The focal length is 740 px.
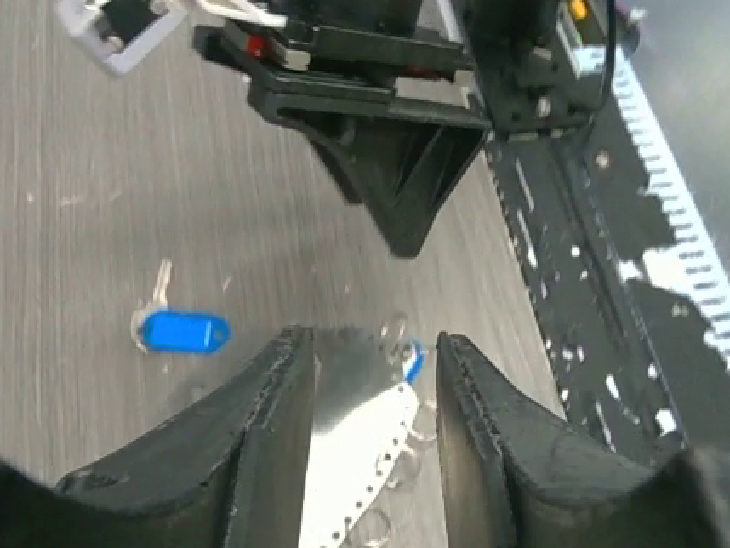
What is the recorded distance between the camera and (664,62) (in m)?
0.537

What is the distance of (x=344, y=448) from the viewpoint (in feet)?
1.294

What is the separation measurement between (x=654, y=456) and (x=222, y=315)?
0.833ft

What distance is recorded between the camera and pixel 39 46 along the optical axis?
1.697 feet

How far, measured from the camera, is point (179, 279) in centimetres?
43.7

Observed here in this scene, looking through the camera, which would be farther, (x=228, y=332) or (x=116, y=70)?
(x=228, y=332)

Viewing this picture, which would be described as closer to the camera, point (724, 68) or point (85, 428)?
point (85, 428)

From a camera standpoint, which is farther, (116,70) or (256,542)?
(116,70)

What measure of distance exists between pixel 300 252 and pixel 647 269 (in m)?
0.215

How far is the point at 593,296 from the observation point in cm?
44.3

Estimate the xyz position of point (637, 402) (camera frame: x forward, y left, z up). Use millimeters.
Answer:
(414, -154, -73)

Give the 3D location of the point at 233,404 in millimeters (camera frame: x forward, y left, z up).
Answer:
(104, 18, -18)

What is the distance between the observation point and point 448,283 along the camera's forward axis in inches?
17.46

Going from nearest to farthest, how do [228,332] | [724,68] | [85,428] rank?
[85,428] → [228,332] → [724,68]

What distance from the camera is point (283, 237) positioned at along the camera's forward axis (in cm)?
45.3

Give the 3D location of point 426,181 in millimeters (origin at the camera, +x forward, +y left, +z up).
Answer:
(326, -27, 41)

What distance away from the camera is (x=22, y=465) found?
1.258ft

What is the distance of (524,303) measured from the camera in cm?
44.0

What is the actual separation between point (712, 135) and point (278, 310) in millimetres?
325

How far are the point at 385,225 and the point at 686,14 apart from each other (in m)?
0.382

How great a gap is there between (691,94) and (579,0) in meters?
0.115

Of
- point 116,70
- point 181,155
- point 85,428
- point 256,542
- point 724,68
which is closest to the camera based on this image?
point 256,542

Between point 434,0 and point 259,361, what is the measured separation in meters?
0.482
